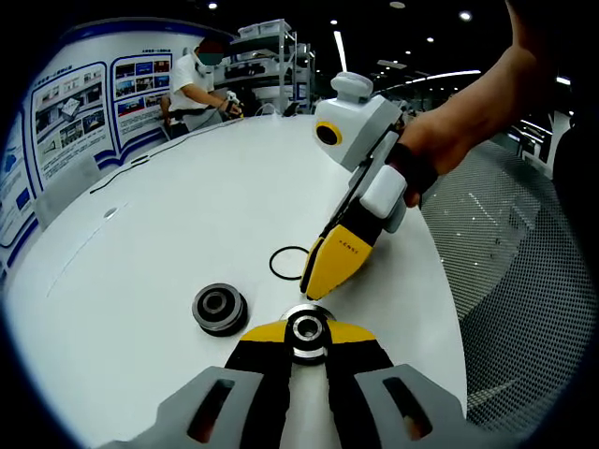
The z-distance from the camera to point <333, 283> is 127 mm.
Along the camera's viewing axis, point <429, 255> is 194 mm out.
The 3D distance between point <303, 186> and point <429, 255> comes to 218 mm.
